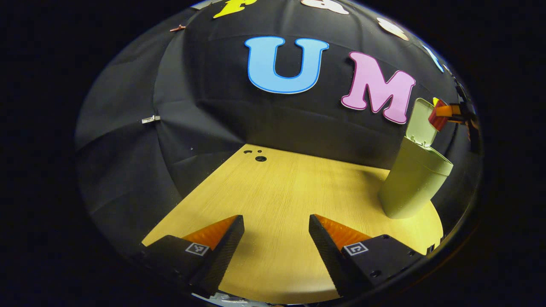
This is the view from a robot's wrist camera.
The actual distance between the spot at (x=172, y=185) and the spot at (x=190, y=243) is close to 758mm.
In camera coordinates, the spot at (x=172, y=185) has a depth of 618mm.
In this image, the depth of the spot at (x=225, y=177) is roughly 496mm.
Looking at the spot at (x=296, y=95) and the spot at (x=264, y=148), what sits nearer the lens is the spot at (x=296, y=95).
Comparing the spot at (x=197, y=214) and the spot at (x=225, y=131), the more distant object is the spot at (x=225, y=131).
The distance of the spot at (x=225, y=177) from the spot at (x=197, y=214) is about 211mm.
